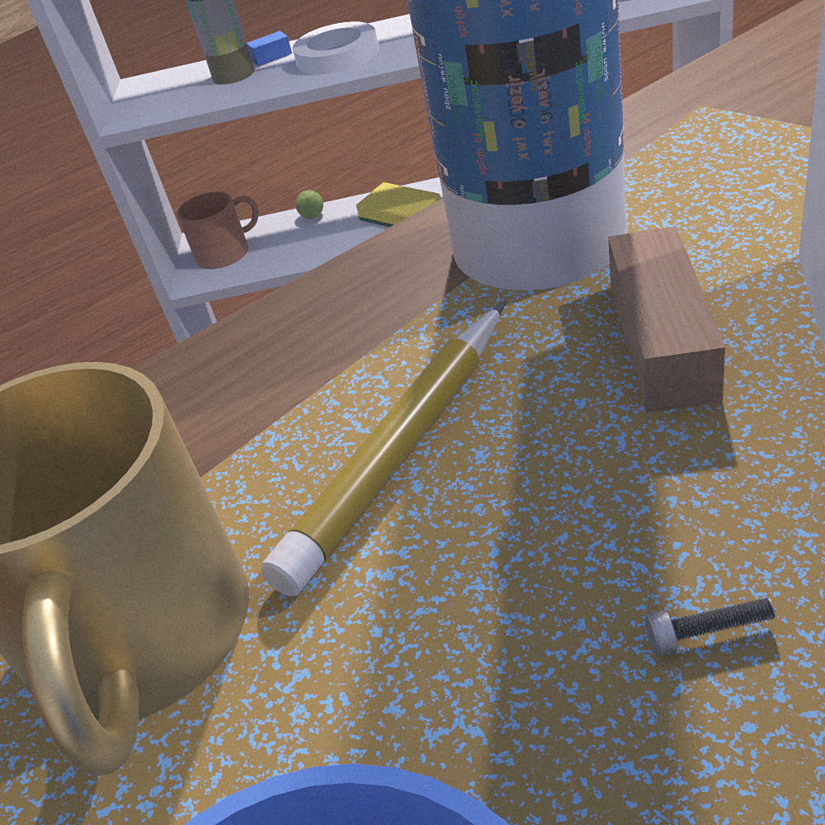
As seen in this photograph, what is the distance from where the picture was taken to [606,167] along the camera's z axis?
1.189 ft

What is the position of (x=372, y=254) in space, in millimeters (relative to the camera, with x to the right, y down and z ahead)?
(-18, -72, 431)

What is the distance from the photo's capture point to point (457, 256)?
15.91 inches

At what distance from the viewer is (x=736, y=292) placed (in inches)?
14.20

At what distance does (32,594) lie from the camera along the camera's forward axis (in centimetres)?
21.8

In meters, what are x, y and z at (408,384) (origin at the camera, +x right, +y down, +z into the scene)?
(-0.001, -0.011, 0.356)

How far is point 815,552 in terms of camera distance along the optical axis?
26.7 cm

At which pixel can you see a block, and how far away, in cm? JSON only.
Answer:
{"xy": [666, 321], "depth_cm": 31.8}

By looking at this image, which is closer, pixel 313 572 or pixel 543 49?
pixel 313 572

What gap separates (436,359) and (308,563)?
0.095 metres

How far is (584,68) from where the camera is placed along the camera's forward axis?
33.1 cm

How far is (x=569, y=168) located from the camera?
35.2 cm

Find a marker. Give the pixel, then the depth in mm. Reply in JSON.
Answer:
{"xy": [375, 460], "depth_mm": 309}

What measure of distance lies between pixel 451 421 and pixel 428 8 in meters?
0.144

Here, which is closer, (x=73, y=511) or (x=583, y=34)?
(x=73, y=511)

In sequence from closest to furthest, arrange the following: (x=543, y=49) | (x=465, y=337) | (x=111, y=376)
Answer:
(x=111, y=376) → (x=543, y=49) → (x=465, y=337)

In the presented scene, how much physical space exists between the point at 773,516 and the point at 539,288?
14.5 cm

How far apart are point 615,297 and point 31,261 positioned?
82.15 inches

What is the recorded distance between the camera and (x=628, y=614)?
0.263 meters
